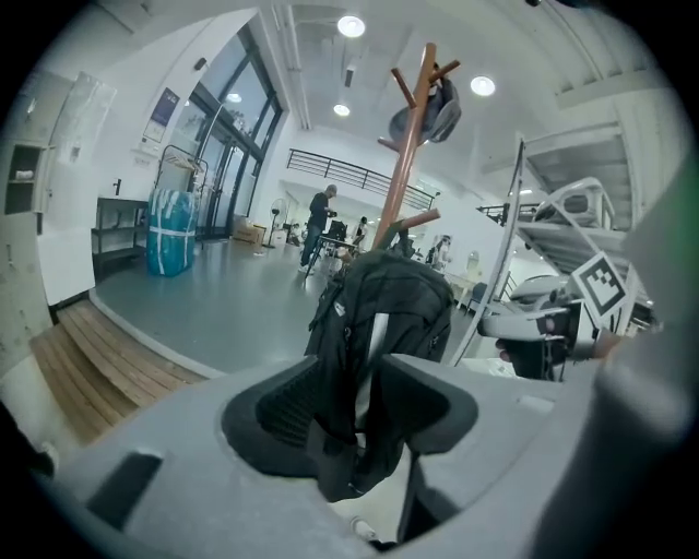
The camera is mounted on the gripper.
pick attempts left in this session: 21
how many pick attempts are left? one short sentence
There are 21 pick attempts left.
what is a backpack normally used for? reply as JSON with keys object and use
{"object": "backpack", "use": "carrying belongings on your back"}
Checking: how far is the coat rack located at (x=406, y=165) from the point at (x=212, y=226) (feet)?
About 14.6ft.
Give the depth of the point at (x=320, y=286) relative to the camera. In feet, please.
It's roughly 8.5ft from the lens.
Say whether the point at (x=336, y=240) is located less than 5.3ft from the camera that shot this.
No
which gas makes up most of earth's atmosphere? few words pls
Nitrogen
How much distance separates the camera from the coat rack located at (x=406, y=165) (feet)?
That's 0.9ft.
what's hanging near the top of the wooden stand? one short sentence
A dark cap or hat is hanging near the top of the wooden stand.
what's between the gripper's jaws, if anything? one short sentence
A black bag is between the jaws, though it's not clear if they are gripping it.
